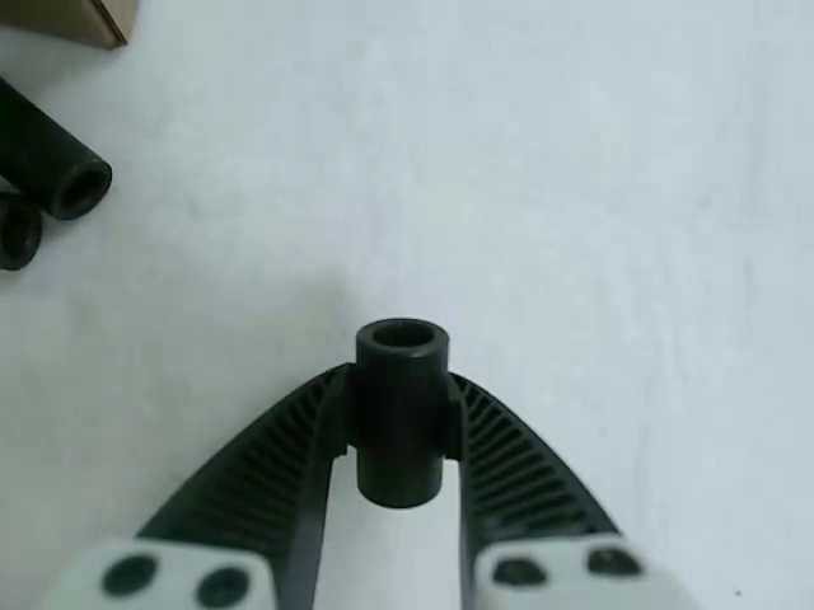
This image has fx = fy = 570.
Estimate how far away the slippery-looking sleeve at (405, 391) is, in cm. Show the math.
Physical span ≈ 4.0 cm
Opposite edges: (405, 319), (405, 507)
Span in the image = 507 - 319 = 188 px
Depth = focal length * physical span / span in the image = 570 * 4.0 / 188 = 12.1 cm
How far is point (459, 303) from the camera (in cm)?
15.3
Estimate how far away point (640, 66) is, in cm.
16.7
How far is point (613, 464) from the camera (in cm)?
15.0
